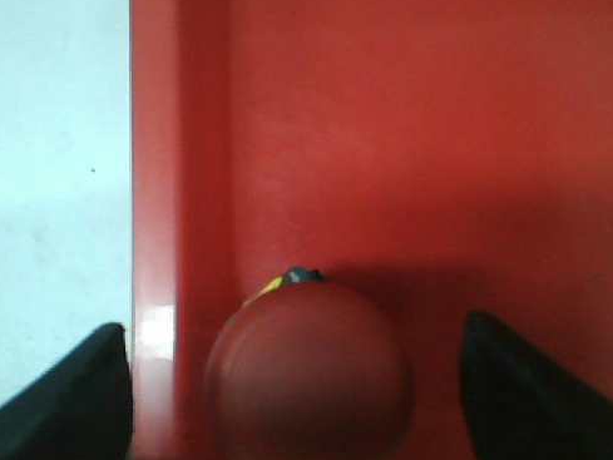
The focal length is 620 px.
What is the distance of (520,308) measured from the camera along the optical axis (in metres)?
0.185

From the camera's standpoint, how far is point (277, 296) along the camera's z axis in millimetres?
114

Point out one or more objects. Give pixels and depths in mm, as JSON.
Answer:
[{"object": "red tray", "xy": [459, 137], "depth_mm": 189}, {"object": "red button", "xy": [309, 394], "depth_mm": 110}]

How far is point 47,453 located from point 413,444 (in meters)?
0.125

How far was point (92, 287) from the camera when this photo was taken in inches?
7.45

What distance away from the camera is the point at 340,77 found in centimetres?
19.0

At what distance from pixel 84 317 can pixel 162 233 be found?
0.163 feet

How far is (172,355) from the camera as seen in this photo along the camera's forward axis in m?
0.156

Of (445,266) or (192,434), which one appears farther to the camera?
(445,266)

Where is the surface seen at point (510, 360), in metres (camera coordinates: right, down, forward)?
(0.031, 0.020, 0.096)

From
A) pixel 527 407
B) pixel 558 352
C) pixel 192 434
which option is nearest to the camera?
pixel 527 407

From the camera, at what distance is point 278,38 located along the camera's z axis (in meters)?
0.192

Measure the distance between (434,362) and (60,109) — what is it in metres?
0.140

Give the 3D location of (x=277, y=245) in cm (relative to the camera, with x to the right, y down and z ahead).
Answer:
(-0.9, 0.5, 18.8)

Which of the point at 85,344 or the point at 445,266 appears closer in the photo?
the point at 85,344

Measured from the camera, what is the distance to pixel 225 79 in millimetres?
185

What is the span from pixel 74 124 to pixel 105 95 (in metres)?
0.014

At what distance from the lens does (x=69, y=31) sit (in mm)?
197
